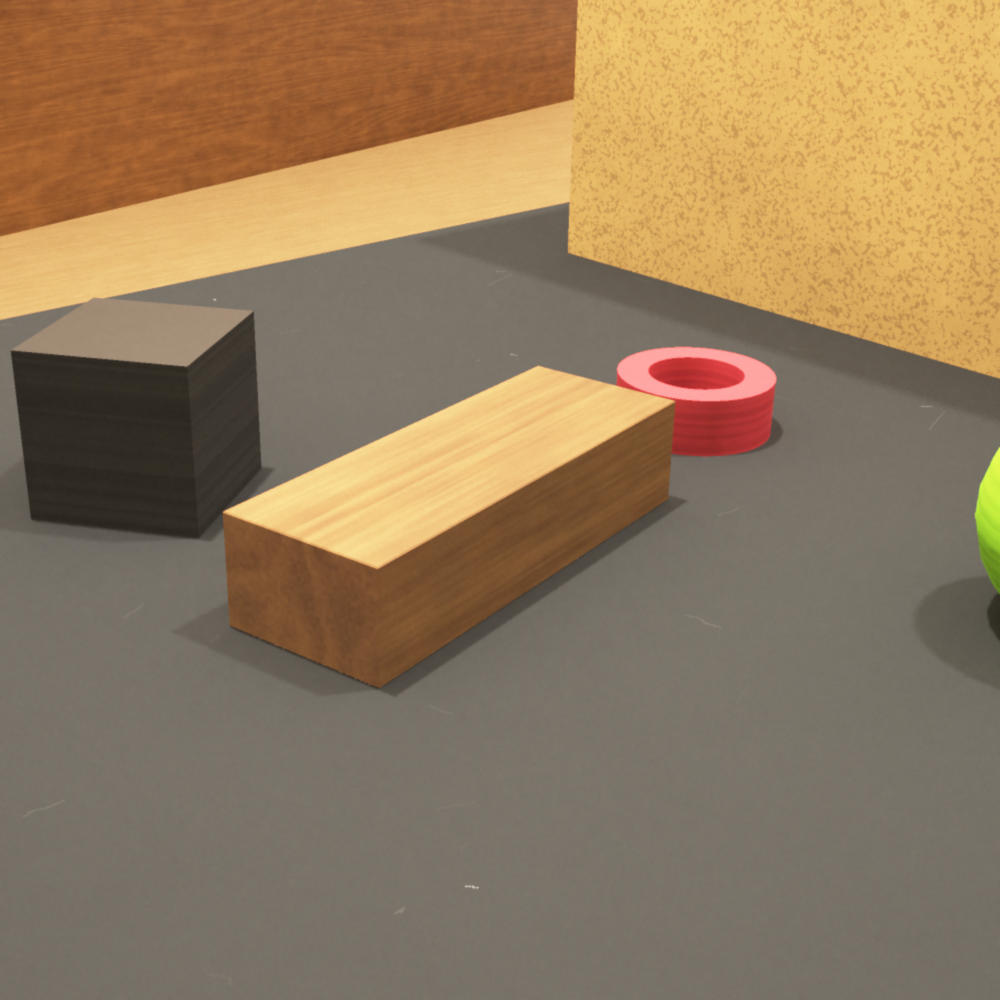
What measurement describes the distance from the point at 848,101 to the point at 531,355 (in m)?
0.15

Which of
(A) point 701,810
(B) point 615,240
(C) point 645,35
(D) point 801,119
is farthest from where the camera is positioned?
(B) point 615,240

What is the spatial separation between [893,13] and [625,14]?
13.2 centimetres

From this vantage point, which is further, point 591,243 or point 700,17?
point 591,243

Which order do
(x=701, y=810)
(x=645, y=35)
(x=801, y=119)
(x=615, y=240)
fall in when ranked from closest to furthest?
(x=701, y=810), (x=801, y=119), (x=645, y=35), (x=615, y=240)

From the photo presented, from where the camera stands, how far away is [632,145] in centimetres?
65.8

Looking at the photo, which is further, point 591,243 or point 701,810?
point 591,243

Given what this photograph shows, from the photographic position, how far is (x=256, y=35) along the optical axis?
4471 millimetres

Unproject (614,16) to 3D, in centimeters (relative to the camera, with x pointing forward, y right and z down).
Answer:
(64.5, 4.9, -20.8)

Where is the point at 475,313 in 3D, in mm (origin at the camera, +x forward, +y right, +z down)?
(616, -10, -77)

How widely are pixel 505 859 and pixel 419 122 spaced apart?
511.5 centimetres

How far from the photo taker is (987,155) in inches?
21.12

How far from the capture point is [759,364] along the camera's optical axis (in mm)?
508

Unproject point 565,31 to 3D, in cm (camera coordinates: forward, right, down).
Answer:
(580.8, 25.3, -181.2)

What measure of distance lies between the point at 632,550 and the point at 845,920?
0.16 m

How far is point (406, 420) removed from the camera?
0.51 metres

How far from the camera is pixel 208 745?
328 mm

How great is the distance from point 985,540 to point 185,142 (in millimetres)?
4241

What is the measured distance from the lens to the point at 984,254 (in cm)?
54.8

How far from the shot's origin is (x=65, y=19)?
3.90 m

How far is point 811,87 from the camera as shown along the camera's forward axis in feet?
1.91

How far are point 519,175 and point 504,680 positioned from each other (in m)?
4.47

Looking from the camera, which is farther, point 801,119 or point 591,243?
point 591,243
